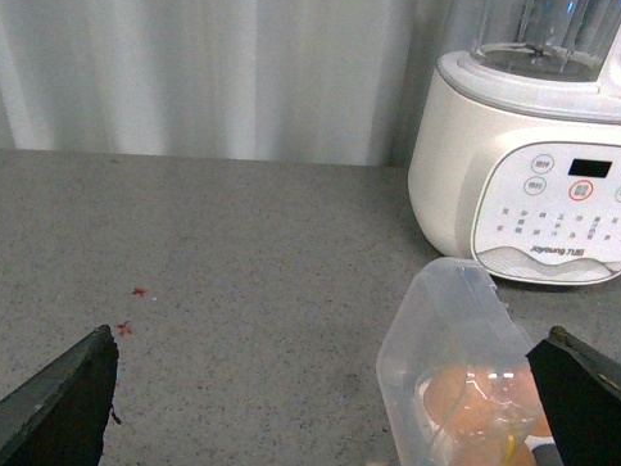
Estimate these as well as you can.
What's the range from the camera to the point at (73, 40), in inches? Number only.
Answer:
23.2
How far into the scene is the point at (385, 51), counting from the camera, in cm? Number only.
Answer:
61.2
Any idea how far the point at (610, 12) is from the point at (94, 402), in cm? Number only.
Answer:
48.6
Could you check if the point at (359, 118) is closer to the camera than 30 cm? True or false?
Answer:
False
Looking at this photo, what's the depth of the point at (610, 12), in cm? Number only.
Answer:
42.7
